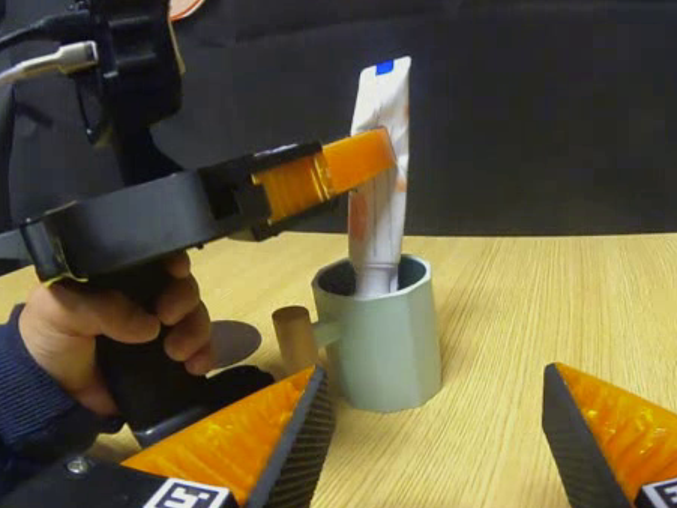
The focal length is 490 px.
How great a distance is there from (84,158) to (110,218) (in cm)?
70.9

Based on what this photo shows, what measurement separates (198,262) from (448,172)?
37.2cm

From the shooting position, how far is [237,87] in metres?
0.642

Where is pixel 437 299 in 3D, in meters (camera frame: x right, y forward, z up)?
(0.094, 0.460, -0.052)

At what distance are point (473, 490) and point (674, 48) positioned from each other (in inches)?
19.19

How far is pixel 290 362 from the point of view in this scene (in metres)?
0.278

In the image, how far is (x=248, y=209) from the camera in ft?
0.553

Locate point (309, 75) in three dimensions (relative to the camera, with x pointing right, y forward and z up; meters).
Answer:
(-0.043, 0.580, 0.256)

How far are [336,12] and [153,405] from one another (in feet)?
1.691

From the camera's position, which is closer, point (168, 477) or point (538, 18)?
point (168, 477)

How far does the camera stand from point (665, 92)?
1.288 feet

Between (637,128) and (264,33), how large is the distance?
0.487m

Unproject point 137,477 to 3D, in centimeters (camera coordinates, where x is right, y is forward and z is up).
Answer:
(-4.5, 8.7, -5.6)

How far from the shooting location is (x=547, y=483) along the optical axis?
0.699 ft

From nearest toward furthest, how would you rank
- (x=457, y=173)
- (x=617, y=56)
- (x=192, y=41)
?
1. (x=617, y=56)
2. (x=457, y=173)
3. (x=192, y=41)

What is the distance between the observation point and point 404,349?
29.1 cm

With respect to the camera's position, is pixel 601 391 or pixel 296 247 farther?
pixel 296 247

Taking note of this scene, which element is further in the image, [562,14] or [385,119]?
[562,14]

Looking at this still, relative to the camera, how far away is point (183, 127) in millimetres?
725

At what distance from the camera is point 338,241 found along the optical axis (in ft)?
2.229

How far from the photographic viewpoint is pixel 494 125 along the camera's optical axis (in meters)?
0.510

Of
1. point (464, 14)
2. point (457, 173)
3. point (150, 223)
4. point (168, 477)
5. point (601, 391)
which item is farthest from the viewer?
point (457, 173)

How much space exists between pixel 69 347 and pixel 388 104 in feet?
0.676
